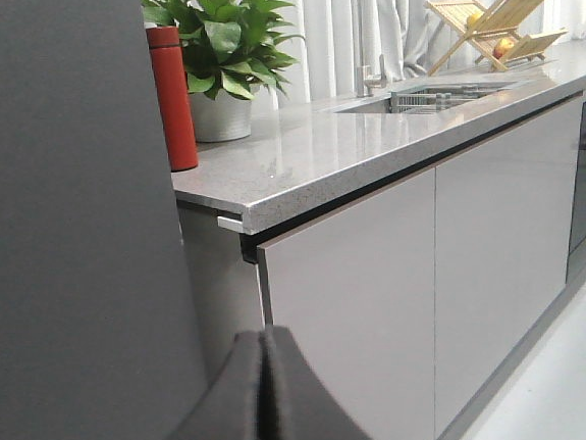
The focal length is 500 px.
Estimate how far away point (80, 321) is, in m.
0.522
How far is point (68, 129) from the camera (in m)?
0.474
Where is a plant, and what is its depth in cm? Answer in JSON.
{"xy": [231, 36], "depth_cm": 96.8}
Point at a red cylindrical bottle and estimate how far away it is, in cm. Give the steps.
Location: (163, 40)
Edge pixels: (161, 28), (185, 169)
Apparent size = √((185 - 161)² + (169 - 28)²) = 143 px
Real size ≈ 23.0 cm
Depth = focal length · real size / apparent size = 500 · 23.0 / 143 = 80.4 cm
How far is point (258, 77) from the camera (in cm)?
104.3
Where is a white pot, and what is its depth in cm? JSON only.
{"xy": [222, 119], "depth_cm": 110.5}
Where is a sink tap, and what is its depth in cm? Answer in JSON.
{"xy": [367, 81], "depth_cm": 166.8}
